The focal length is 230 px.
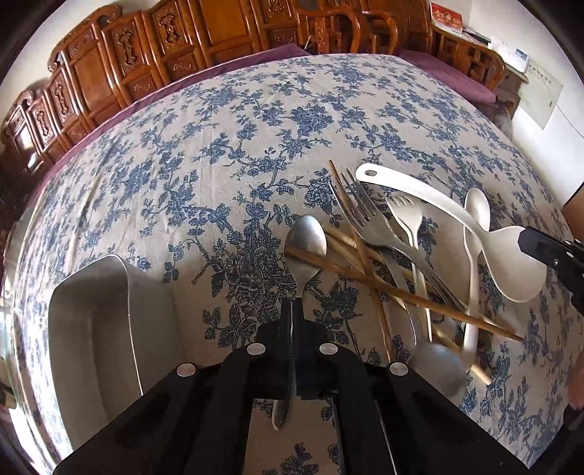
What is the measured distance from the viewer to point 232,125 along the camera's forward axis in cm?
24.7

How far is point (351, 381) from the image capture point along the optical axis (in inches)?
2.37

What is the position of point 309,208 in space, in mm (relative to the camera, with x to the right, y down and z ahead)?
(14, -32, 178)

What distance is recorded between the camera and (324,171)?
0.195 meters

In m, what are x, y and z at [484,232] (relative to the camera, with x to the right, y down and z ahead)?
(0.135, -0.011, 0.114)

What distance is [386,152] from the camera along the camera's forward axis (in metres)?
0.201

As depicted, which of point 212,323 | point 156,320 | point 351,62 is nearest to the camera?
point 156,320

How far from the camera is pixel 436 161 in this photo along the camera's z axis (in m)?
0.191

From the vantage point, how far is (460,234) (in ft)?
0.505

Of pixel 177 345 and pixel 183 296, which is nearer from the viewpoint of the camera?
pixel 177 345

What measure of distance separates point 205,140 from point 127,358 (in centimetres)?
25.1

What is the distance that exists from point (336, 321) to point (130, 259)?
0.626 ft

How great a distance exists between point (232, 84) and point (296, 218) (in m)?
0.326

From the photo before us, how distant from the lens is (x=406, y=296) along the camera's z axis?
130mm

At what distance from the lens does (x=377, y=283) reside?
0.141 m

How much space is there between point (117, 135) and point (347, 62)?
1.637 feet

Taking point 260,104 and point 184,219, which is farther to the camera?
point 260,104

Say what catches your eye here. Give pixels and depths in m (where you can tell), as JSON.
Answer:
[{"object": "large white rice paddle", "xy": [511, 263]}, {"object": "white plastic fork", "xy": [407, 216], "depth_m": 0.144}, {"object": "steel tray", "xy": [91, 292]}, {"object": "metal spoon", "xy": [305, 238], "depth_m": 0.161}, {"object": "cloth", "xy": [226, 146], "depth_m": 0.226}, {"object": "metal tray", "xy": [110, 311], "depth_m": 0.149}]
